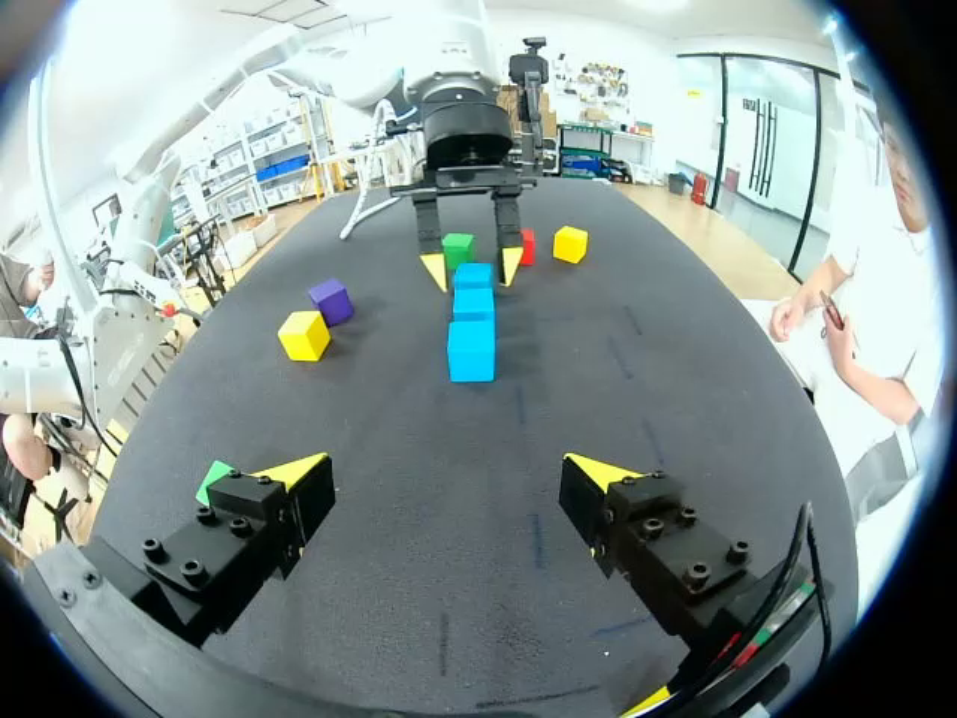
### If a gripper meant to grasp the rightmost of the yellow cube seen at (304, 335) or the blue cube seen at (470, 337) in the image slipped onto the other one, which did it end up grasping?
The yellow cube

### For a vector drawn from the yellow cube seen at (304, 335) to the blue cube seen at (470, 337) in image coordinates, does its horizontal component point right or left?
Right

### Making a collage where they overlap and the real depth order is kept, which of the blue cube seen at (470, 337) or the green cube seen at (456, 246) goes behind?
The green cube

